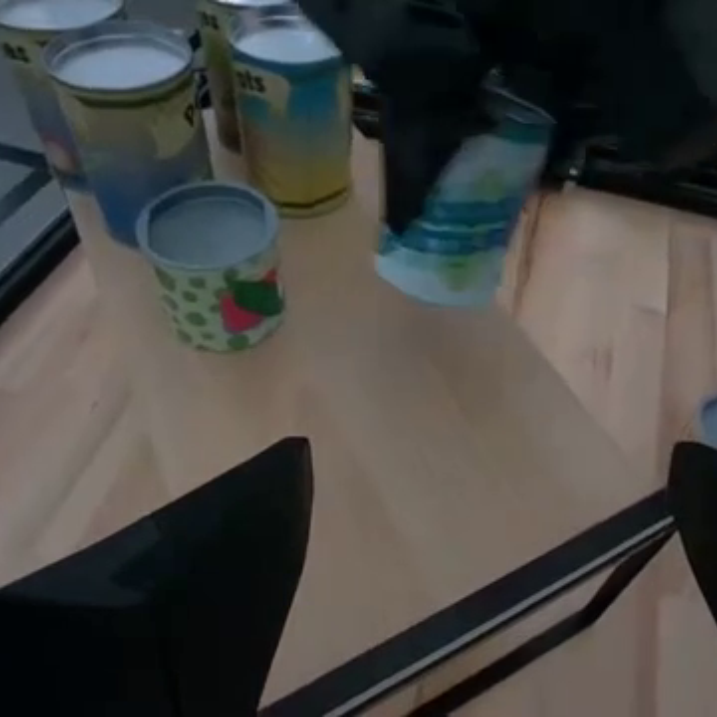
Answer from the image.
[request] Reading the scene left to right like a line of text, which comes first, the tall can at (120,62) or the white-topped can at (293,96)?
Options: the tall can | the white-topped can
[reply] the tall can
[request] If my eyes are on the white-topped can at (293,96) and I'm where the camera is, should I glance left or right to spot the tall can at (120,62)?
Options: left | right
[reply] left
